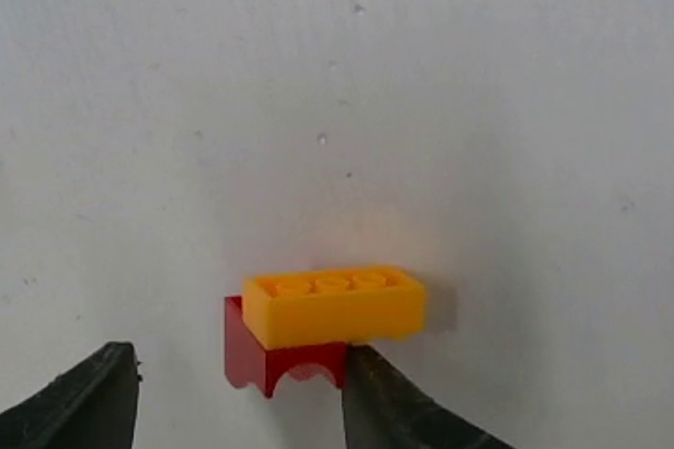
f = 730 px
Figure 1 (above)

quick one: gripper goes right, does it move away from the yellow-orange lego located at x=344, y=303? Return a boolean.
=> false
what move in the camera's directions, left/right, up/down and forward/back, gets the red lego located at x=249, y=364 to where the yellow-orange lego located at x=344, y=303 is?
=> 1.8 cm right, 1.3 cm up, 1.6 cm back
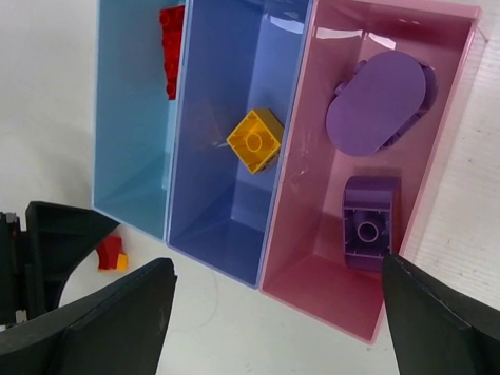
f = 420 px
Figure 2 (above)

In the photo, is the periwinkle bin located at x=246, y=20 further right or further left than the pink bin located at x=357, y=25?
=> left
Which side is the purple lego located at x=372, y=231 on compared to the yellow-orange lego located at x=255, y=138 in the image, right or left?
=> right
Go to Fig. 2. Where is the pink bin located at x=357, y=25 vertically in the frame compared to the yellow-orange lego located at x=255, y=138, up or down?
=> up
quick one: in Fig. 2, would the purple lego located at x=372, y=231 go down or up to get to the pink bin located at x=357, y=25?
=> up
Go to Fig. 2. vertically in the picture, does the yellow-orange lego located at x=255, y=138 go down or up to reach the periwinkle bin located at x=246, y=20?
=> up
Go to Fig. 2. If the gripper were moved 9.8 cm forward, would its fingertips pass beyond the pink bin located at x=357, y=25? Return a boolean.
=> false
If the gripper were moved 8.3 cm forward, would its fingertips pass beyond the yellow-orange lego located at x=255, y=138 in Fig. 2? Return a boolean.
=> false
